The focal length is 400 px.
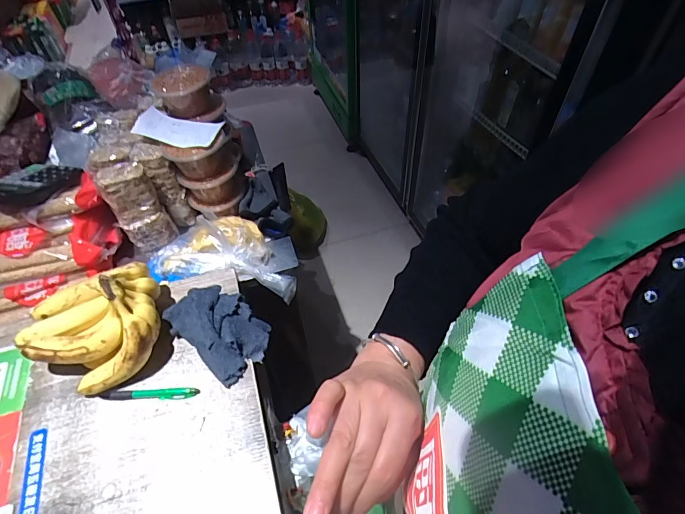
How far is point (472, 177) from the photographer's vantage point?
4.888ft

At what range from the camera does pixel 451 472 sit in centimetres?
23.7

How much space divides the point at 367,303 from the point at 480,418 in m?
1.52

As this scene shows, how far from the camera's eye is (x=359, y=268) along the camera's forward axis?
1.87 m

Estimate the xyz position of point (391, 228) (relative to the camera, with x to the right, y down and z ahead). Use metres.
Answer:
(0.245, -0.143, 1.992)

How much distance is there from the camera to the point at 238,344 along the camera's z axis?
578 millimetres

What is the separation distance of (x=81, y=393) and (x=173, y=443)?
0.15m

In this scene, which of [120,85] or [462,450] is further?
[120,85]

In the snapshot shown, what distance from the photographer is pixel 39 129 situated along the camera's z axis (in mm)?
862

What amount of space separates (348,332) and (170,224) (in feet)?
3.26

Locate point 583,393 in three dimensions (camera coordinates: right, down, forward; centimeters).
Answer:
(10.7, 6.1, 17.9)

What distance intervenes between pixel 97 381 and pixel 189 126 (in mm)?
495

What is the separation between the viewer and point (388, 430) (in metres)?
0.27

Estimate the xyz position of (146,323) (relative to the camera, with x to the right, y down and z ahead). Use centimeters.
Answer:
(-26.8, 9.0, 54.9)

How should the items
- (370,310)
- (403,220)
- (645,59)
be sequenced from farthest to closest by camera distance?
(403,220) → (370,310) → (645,59)

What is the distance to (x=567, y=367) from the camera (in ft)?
0.62

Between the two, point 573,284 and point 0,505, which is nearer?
point 573,284

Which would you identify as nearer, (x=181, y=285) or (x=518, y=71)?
(x=181, y=285)

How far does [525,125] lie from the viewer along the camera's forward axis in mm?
1162

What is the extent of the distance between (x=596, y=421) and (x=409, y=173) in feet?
5.45

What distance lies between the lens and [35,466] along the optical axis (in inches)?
20.01

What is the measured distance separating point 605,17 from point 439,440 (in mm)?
767

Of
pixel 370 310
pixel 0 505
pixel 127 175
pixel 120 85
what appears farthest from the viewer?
pixel 370 310
